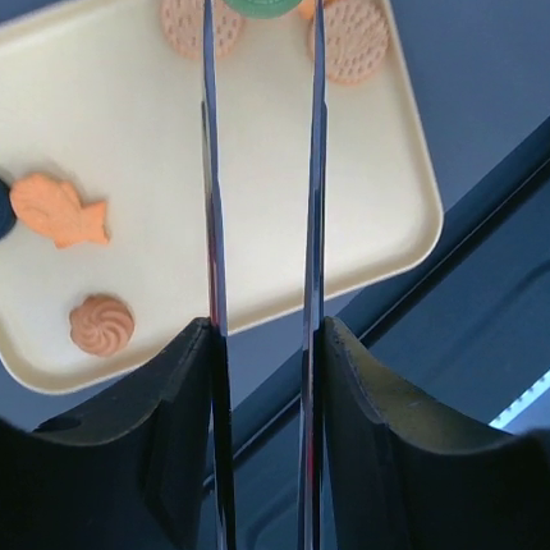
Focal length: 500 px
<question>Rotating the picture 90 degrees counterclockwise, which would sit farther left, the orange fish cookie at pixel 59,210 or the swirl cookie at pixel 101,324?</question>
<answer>the orange fish cookie</answer>
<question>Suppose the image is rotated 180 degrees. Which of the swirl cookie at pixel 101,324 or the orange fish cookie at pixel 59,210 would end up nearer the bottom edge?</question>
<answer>the orange fish cookie</answer>
